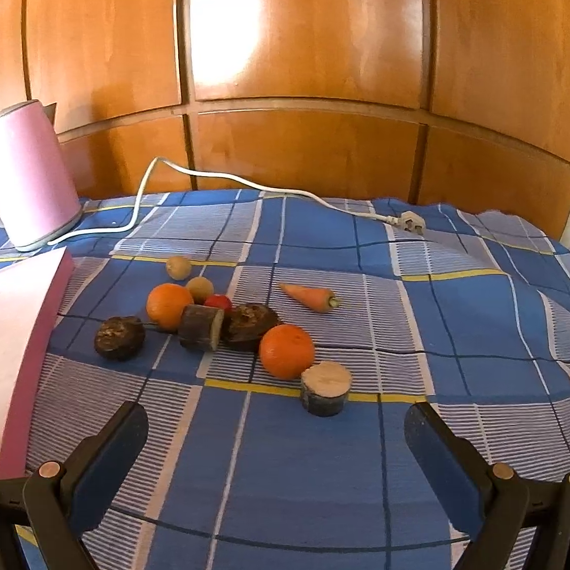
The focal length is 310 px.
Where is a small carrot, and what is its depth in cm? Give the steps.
Location: (317, 298)
Edge pixels: (289, 296), (340, 302)
Size in the image = sqrt((340 - 289)^2 + (302 - 296)^2) = 51 px
Actual size: about 4.7 cm
Depth = focal length * actual size / size in the image = 310 * 4.7 / 51 = 28.6 cm
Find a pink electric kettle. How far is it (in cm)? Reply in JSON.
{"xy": [32, 189], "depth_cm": 34.0}
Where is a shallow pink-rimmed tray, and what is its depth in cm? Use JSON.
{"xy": [15, 305], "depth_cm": 27.4}
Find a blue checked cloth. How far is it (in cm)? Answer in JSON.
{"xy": [252, 505], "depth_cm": 14.7}
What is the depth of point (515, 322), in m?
0.253
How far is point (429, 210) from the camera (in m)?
0.454
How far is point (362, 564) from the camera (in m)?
0.116
